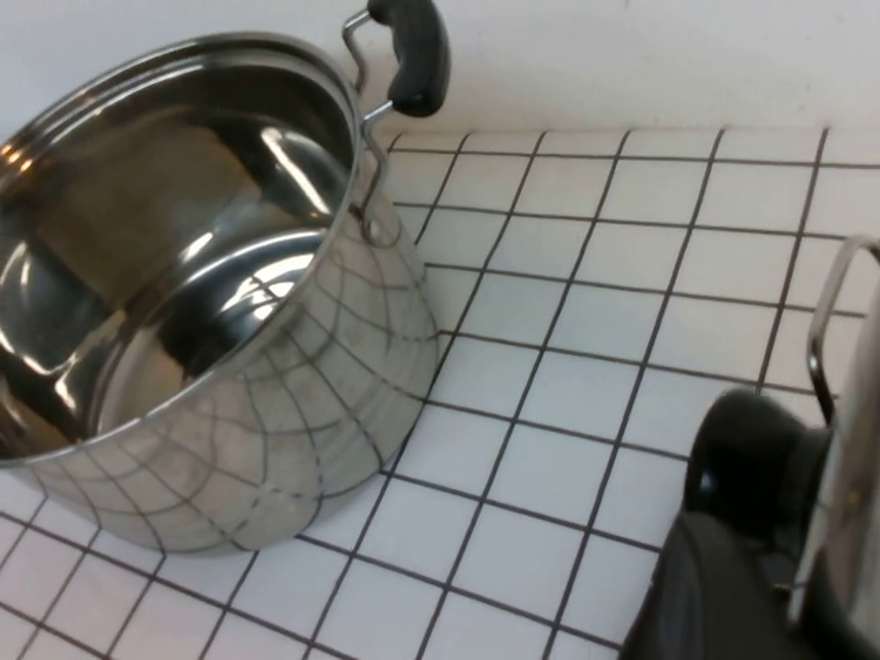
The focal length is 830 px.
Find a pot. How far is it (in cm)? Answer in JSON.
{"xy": [217, 330], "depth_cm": 47.0}
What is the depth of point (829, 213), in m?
0.39
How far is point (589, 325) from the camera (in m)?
0.40
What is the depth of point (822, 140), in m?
0.41
